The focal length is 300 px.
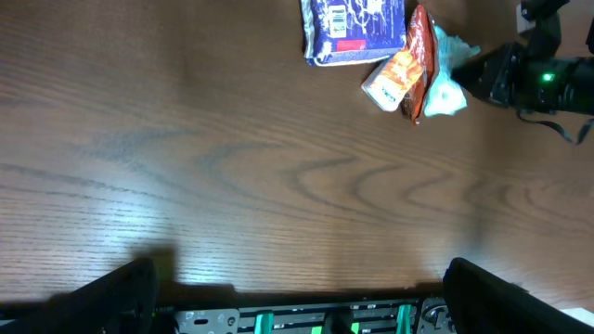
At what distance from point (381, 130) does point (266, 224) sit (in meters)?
0.217

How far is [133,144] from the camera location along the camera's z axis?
319mm

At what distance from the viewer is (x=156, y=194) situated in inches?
13.16

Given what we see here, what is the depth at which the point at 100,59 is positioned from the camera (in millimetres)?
297

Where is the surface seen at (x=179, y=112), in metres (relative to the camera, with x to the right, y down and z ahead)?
(-0.132, -0.061, 0.333)

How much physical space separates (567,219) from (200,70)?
85.2cm

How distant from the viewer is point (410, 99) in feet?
1.431

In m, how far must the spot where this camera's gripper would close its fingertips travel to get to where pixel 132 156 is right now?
0.290

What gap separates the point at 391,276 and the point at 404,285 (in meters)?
0.036

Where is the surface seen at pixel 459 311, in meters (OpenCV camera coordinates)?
(0.047, 0.042, 0.086)

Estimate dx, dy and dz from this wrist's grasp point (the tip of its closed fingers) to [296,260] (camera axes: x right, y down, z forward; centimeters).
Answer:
(-0.2, 9.4, 32.1)

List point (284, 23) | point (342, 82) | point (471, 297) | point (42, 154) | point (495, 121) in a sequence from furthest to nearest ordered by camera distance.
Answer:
point (495, 121) > point (342, 82) > point (284, 23) > point (42, 154) > point (471, 297)

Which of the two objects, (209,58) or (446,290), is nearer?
(446,290)

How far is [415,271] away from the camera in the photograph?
1.682 ft

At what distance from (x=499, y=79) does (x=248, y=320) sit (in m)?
0.422

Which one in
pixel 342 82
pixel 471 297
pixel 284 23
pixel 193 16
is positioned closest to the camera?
pixel 471 297

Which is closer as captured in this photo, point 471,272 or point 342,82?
point 471,272

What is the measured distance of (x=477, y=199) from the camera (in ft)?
1.830

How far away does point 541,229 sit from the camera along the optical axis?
65.8cm

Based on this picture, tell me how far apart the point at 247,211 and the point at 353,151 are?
171 millimetres

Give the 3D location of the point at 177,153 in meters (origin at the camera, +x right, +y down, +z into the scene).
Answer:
(-0.136, -0.016, 0.338)

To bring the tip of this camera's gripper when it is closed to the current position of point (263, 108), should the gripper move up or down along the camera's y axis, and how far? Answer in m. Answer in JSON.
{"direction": "up", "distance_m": 0.107}

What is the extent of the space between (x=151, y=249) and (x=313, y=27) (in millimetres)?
317

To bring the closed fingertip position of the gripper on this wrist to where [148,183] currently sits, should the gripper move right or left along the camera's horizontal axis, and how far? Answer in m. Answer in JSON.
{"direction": "left", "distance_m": 0.164}

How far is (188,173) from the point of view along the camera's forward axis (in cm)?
34.6

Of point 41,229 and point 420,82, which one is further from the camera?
point 420,82

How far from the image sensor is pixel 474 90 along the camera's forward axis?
0.395m
